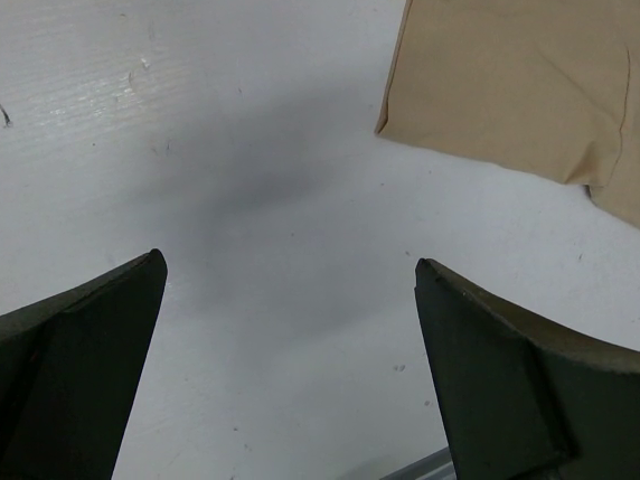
left or right to line up w/ the tan cloth at (529, 63)?
(A) right
(B) left

(A)

How far forward along the gripper's axis does the tan cloth at (529, 63) sit relative to the gripper's fingertips?
(A) 17.8cm
(B) 32.4cm
(C) 59.0cm

(A)

